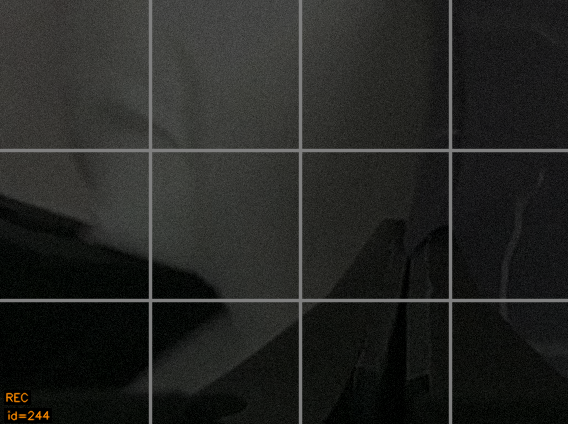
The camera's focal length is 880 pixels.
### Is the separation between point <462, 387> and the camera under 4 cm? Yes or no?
no

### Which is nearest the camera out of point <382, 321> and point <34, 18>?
point <382, 321>

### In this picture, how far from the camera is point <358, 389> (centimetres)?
8.1 cm

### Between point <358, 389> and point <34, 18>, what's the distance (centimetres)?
51.2 cm

